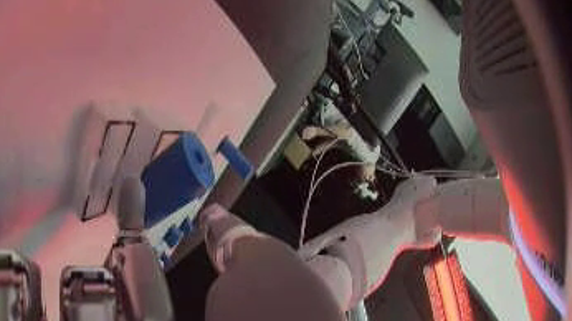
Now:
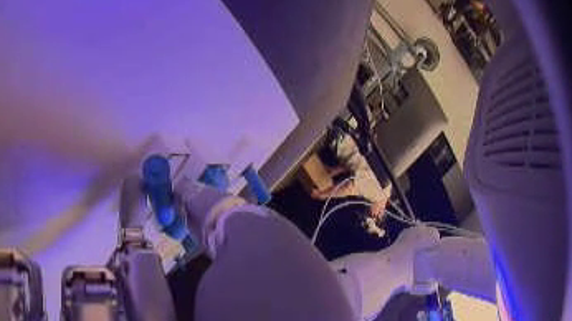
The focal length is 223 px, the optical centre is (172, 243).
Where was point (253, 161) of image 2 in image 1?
[229, 132]
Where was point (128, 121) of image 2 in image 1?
[56, 89]
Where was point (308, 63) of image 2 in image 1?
[274, 13]
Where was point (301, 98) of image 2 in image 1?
[276, 61]
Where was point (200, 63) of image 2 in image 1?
[136, 8]
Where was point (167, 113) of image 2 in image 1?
[107, 74]
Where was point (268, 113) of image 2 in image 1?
[237, 73]
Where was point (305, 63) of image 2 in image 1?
[270, 13]
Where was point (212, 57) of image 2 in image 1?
out of view
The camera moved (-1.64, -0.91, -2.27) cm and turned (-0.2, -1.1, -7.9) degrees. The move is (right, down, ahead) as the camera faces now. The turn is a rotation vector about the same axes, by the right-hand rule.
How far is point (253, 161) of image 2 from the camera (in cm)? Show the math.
Match in image 1: (229, 132)
Lens distortion: too large to triangulate
Estimated depth: about 26.8 cm
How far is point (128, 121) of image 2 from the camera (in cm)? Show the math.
Match in image 1: (56, 89)
Lens distortion: too large to triangulate
Estimated depth: about 9.7 cm
